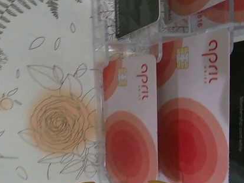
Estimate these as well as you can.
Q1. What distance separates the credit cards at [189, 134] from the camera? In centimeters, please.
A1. ~11.9 centimeters

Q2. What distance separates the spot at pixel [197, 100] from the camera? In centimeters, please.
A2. ~11.5 centimeters

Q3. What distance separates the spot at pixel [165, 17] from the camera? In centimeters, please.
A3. ~12.8 centimeters

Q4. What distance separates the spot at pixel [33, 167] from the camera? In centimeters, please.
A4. ~16.0 centimeters

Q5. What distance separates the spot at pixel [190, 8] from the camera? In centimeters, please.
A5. ~11.8 centimeters

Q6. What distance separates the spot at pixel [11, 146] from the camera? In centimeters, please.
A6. ~15.7 centimeters

